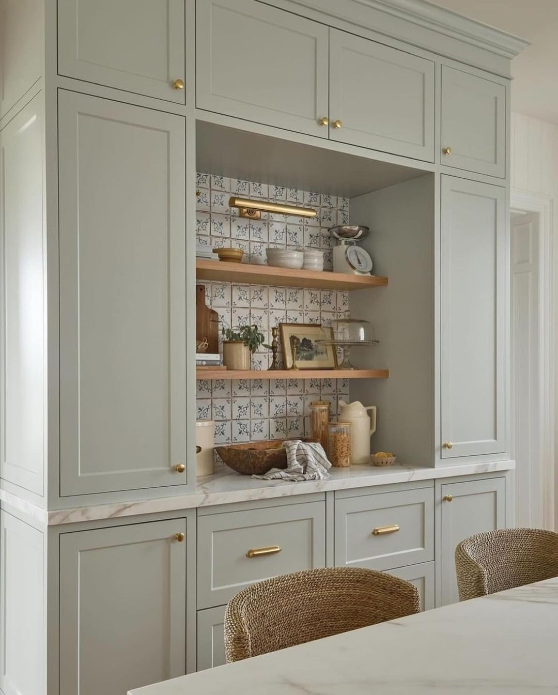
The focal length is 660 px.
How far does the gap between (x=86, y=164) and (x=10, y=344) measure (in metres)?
0.68

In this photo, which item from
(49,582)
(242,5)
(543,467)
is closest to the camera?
(49,582)

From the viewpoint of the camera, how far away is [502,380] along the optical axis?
10.1 ft

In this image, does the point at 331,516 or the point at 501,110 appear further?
the point at 501,110

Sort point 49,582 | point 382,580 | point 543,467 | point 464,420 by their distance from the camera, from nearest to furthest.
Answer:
point 382,580, point 49,582, point 464,420, point 543,467

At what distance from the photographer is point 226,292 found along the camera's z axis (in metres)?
2.88

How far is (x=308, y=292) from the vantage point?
3143mm

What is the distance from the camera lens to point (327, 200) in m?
3.21

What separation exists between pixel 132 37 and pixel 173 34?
0.48 feet

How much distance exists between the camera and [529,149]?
411 centimetres

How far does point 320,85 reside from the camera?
2.49 metres

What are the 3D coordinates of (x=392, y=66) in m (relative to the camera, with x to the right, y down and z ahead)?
(0.46, -1.13, 2.69)

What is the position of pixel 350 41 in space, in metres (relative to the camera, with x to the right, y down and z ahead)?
(0.27, -1.18, 2.56)

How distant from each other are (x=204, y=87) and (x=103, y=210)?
1.84 ft

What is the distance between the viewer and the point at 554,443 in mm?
4238

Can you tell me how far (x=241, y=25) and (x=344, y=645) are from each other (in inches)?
79.3

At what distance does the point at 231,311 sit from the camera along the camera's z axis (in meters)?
2.89

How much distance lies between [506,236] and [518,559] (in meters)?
1.75

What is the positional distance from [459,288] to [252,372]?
1.01 meters

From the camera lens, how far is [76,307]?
1984mm

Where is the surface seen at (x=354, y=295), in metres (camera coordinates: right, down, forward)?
(0.37, -0.25, 3.26)

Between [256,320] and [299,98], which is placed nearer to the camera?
[299,98]

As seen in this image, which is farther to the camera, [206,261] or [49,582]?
[206,261]
